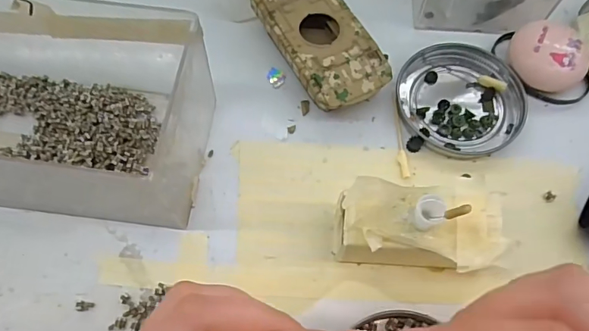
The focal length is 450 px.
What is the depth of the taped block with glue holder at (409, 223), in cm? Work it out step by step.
Edge pixels: (337, 224), (506, 239)
Actual span ≈ 8.7 cm
Span in pixels = √((506 − 337)² + (239 − 224)²) = 170 px
Distance = focal length × actual span / span in pixels = 450 × 8.7 / 170 = 23.0 cm
